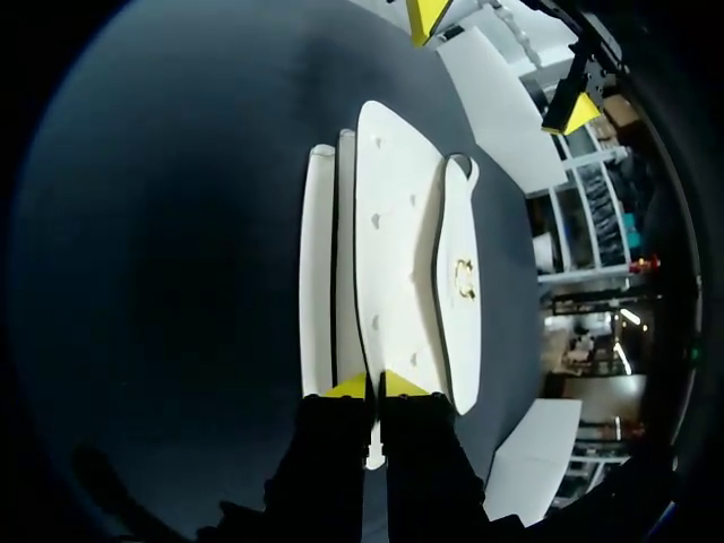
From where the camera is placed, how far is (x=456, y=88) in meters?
0.38

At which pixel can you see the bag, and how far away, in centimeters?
(396, 226), 12.4 centimeters

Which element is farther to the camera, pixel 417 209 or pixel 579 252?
pixel 579 252

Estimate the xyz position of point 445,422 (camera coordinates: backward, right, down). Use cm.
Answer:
(-6.5, 2.3, 4.5)

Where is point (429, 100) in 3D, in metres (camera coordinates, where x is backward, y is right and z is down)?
(-0.286, 0.085, -0.280)

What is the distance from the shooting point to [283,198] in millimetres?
140

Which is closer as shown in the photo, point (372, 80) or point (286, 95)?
point (286, 95)

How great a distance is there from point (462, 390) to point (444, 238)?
0.10 meters

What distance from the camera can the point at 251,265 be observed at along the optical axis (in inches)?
4.89

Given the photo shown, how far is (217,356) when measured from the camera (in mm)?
105

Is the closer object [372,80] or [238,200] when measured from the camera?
[238,200]

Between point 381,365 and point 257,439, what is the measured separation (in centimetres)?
9.3

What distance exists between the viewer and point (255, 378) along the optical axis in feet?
0.38

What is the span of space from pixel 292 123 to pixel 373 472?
0.947 feet

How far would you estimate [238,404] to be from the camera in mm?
107

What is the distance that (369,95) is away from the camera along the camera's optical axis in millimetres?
203

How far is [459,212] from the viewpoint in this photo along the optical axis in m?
0.17

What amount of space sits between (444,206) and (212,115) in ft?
0.57
